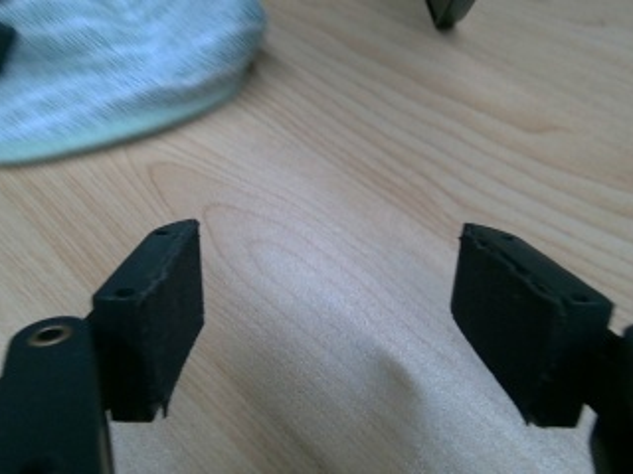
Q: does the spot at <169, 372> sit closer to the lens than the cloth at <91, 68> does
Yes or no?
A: yes
